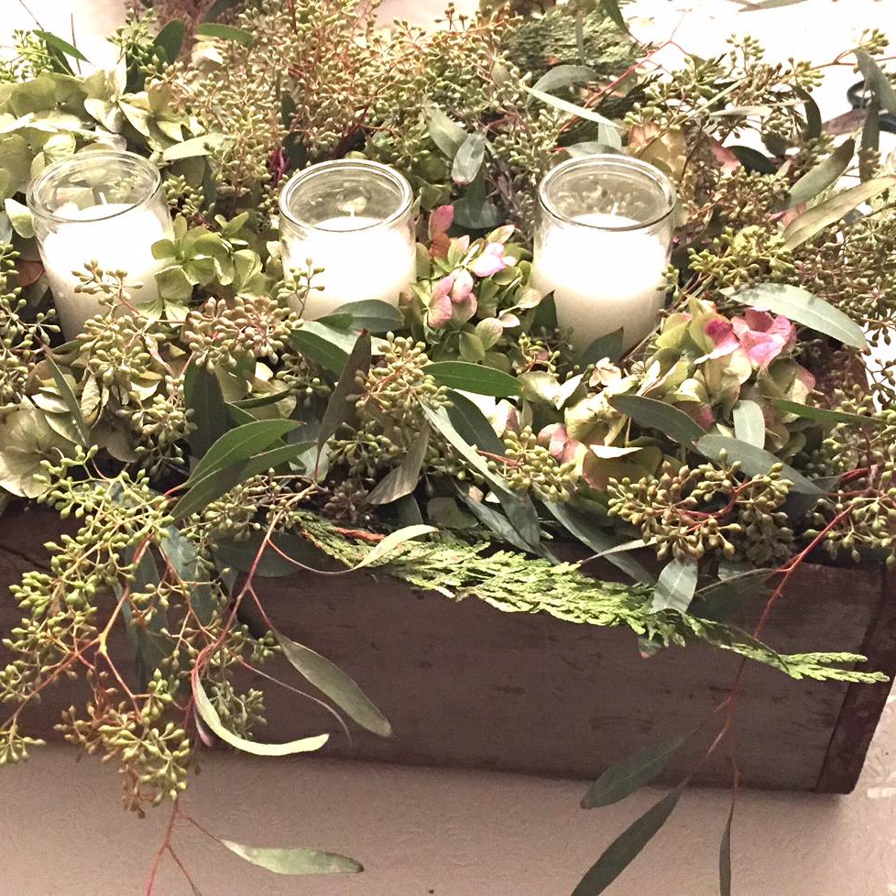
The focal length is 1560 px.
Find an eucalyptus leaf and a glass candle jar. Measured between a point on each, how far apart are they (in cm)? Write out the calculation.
Eucalyptus leaf: pixel (801, 310), depth ≈ 66.7 cm
Glass candle jar: pixel (605, 245), depth ≈ 68.7 cm
Difference across the image ≈ 8.7 cm
Depth difference = 68.7 - 66.7 = 2.0 cm
Straight-line distance = √(difference across the image² + depth difference²) = √(8.7² + 2.0²) = 8.9 cm
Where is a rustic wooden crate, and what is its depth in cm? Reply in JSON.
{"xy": [404, 661], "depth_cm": 66.0}
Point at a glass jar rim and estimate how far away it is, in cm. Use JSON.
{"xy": [621, 167], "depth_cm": 71.0}
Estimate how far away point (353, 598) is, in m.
0.634
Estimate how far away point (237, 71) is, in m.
0.783
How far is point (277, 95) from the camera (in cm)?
77.9
